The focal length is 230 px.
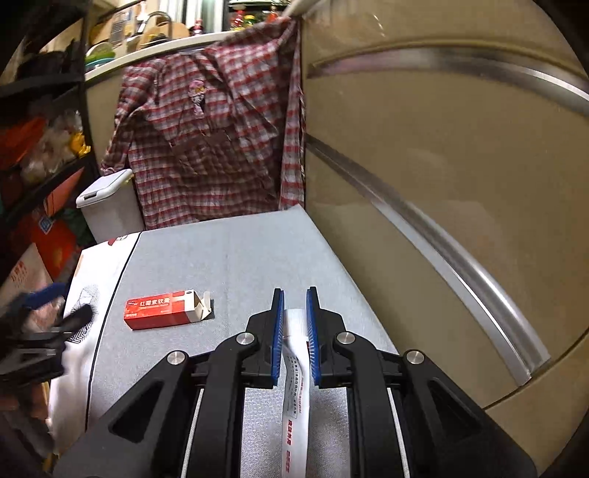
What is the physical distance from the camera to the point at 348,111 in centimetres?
29.1

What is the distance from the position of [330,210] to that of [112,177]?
0.800 metres

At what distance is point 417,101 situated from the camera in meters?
0.160

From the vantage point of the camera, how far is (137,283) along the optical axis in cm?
28.8

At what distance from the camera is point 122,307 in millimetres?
249

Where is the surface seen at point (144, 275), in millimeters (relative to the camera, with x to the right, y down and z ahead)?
(-240, 56, 303)

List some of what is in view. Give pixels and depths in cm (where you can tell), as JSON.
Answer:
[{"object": "white ointment tube", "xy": [295, 386], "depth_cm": 8.8}, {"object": "white lidded bin", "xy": [110, 206], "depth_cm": 57.3}, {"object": "carton", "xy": [164, 309], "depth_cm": 23.1}, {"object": "white printed sheet", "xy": [99, 287]}, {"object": "red checked shirt", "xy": [210, 140], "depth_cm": 67.0}, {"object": "beige partition", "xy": [442, 184], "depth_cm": 16.1}]

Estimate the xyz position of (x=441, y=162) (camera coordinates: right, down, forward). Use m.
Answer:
(0.127, -0.067, 0.156)

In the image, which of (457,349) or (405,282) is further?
(405,282)

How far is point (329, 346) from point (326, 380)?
0.014 metres

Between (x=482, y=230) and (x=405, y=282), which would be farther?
(x=405, y=282)

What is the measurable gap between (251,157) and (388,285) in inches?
18.88

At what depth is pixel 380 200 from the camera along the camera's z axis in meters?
0.261

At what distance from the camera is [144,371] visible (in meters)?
0.183

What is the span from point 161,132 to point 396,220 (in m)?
0.836

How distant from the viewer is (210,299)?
0.922 ft

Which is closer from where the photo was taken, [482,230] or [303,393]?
[303,393]

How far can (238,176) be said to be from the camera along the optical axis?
0.773 meters
